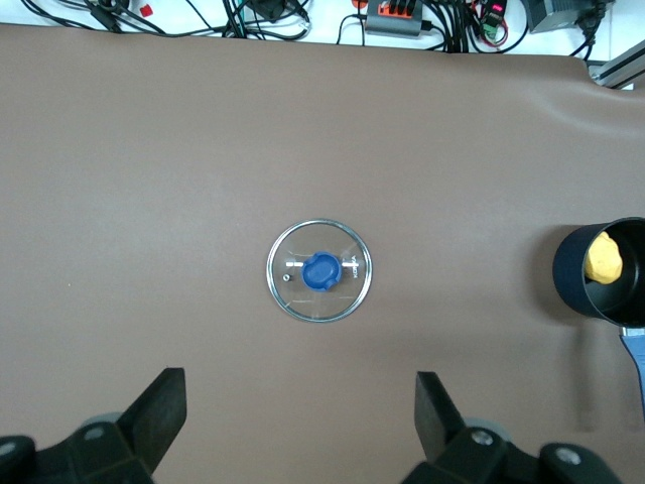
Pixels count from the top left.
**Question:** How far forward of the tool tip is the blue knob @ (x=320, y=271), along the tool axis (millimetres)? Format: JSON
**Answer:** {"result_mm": 434}

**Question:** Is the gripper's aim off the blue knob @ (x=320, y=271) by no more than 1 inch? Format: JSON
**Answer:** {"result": true}

